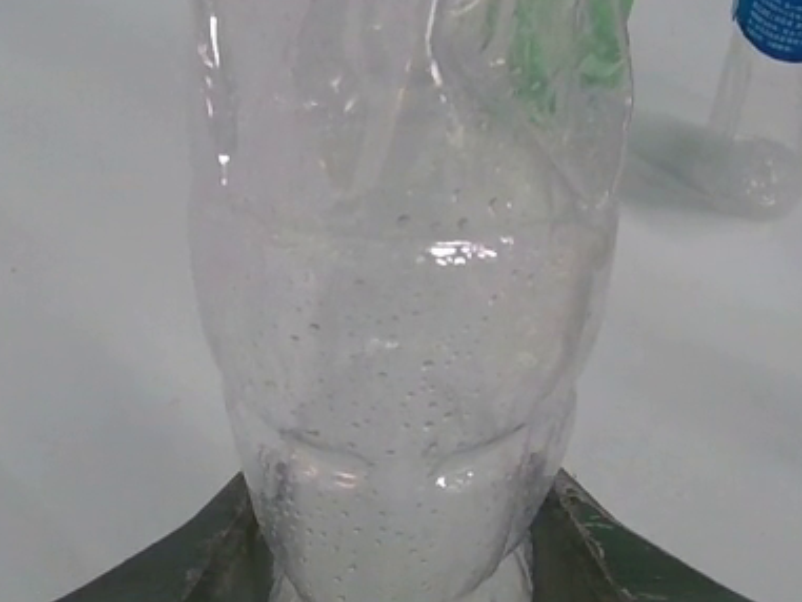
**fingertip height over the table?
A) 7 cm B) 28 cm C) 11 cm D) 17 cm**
D

